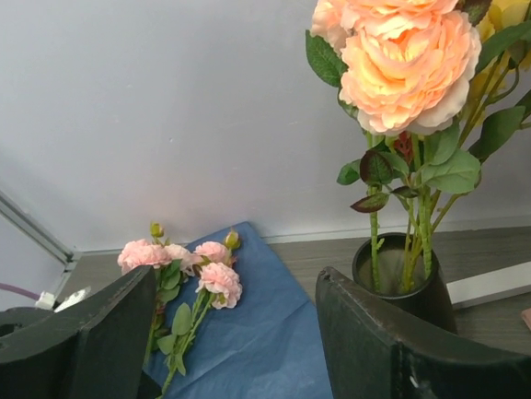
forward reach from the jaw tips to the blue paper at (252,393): 89 mm
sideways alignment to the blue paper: right 19 mm
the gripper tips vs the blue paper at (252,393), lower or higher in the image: higher
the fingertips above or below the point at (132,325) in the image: above
